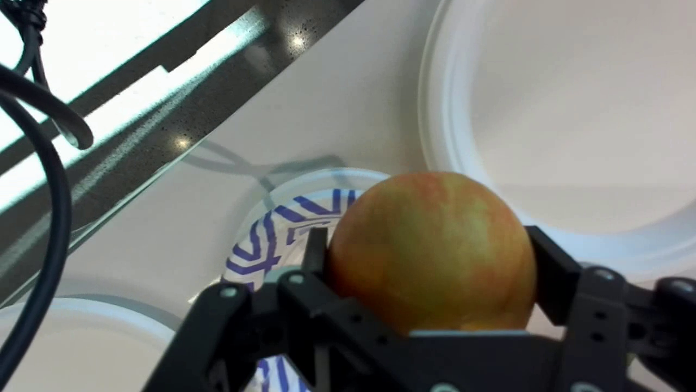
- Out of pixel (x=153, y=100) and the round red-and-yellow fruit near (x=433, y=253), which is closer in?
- Pretty sure it's the round red-and-yellow fruit near (x=433, y=253).
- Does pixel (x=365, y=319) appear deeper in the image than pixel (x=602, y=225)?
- nope
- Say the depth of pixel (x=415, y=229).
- The depth is 4.9 in.
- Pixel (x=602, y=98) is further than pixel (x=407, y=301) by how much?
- Estimated 4.2 in.
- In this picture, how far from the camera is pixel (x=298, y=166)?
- 9.6 in from the camera.
